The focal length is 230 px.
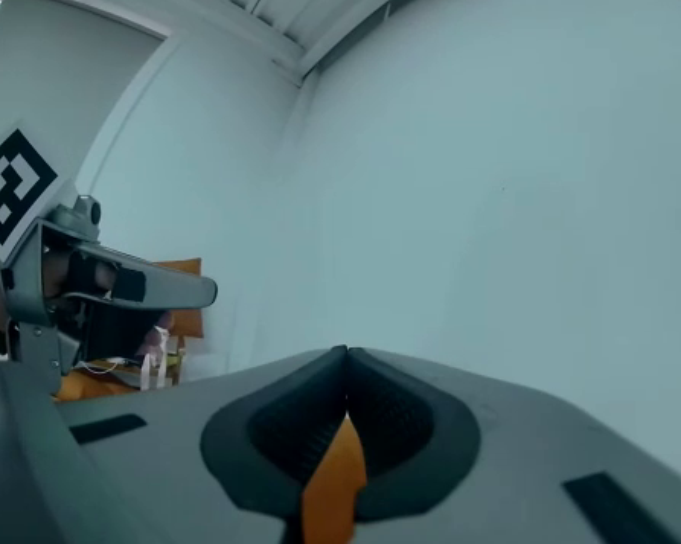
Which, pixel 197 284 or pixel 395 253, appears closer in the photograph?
pixel 197 284

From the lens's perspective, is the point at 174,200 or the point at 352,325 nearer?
the point at 352,325

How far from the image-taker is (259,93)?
4.386ft

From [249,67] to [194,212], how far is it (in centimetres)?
119.9

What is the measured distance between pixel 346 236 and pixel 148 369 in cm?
101.2

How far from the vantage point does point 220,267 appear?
1.26 m

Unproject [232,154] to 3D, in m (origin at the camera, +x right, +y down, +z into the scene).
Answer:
(-0.694, -0.719, 1.264)

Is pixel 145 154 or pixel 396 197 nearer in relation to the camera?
pixel 396 197

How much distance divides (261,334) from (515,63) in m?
1.50

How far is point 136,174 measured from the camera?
3.126 ft

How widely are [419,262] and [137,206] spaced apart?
1.38m

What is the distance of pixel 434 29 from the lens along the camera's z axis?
2.098 ft

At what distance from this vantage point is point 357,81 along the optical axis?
3.362 ft

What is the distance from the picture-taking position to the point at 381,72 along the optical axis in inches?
34.16

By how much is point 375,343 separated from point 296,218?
2.471 feet

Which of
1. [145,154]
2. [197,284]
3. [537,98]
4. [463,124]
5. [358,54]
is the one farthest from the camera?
[358,54]

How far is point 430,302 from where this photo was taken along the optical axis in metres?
0.53

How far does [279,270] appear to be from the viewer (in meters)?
1.15

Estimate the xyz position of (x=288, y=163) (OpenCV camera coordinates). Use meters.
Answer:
(-0.346, -0.701, 1.391)

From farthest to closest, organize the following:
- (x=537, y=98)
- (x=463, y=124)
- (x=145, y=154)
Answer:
(x=145, y=154) > (x=463, y=124) > (x=537, y=98)

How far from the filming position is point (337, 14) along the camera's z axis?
103.7 cm

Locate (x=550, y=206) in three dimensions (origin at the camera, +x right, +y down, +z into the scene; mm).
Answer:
(422, -113, 354)

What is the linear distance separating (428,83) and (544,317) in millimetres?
830
